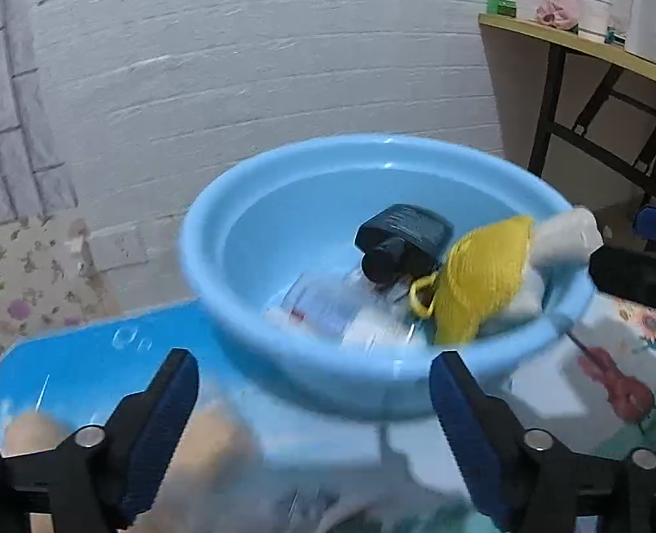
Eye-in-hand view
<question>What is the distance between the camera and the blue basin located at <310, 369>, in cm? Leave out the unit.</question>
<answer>15.1</answer>
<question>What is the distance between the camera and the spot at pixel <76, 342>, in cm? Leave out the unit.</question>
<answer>27.6</answer>
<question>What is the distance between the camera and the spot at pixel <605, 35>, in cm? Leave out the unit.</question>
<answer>50.2</answer>
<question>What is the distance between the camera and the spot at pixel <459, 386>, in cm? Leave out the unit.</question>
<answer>9.4</answer>
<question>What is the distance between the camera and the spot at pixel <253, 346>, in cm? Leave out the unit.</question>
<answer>16.0</answer>
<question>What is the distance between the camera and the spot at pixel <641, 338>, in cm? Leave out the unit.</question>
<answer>26.1</answer>
